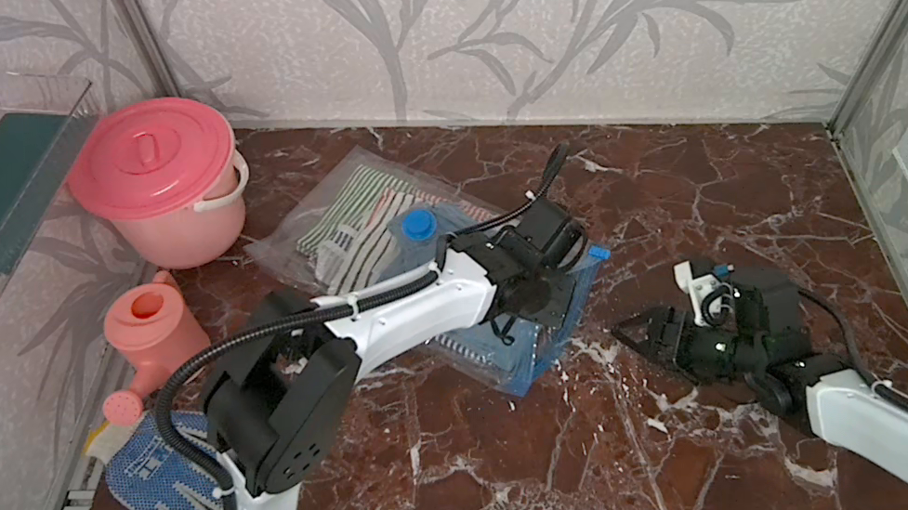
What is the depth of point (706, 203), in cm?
111.9
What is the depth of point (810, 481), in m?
0.846
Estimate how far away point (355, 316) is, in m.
0.529
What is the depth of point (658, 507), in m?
0.823
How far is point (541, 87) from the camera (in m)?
1.215
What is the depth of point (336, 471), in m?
0.853
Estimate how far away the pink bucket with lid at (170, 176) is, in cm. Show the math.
Edges: (121, 240), (218, 111)
Actual size ≈ 22.9 cm
Size in pixels = √((218 − 121)² + (240 − 111)²) = 161 px
Focal length ≈ 680 px
Distance = focal length × actual size / size in pixels = 680 × 22.9 / 161 = 96.7 cm
